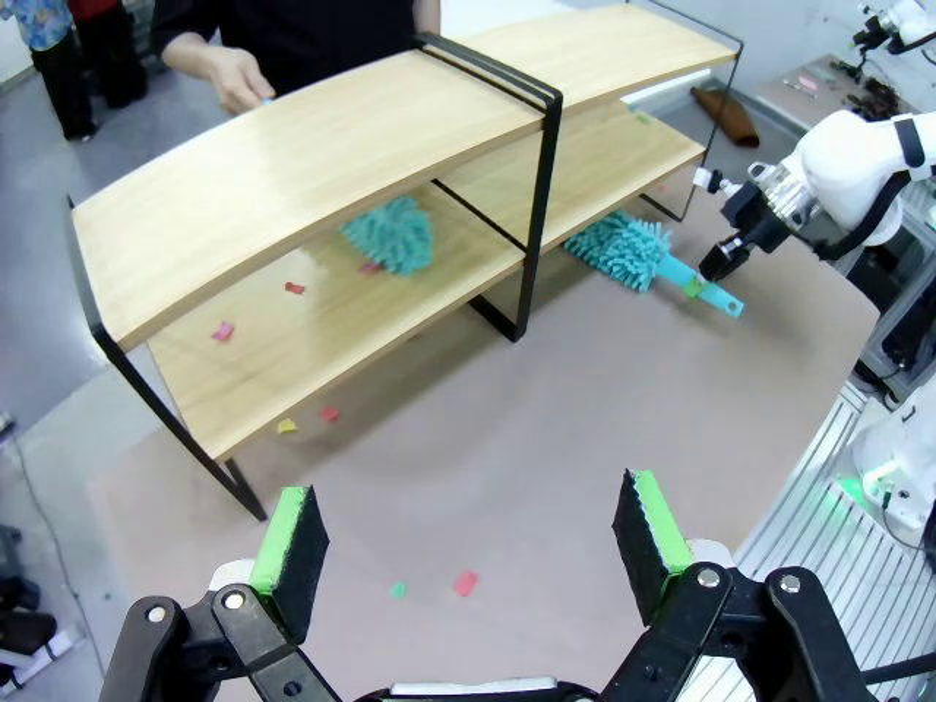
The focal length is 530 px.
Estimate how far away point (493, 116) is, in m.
0.429
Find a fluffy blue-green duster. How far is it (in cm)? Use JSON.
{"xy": [391, 234], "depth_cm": 55.1}
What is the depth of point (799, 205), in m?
0.570
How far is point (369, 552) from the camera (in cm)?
55.4
